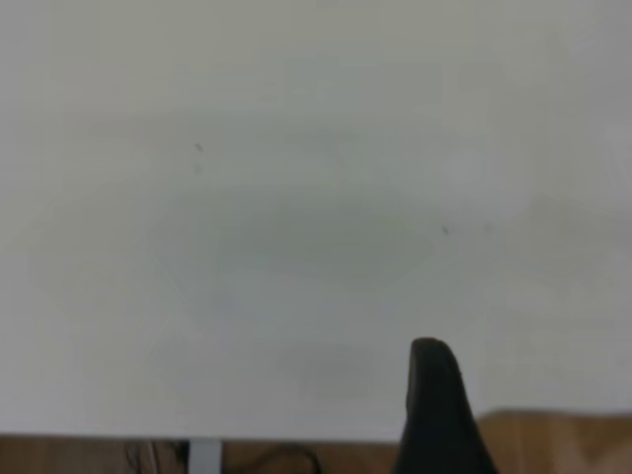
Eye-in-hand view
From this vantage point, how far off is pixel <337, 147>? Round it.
0.50 meters or so.
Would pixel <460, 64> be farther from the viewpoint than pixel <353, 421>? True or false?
true
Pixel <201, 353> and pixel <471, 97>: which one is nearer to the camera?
That would be pixel <201, 353>.
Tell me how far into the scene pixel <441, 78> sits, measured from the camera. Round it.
Looks like 0.53 meters.
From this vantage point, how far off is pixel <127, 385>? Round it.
0.43 meters.
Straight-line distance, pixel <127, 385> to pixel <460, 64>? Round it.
It's about 0.38 meters.
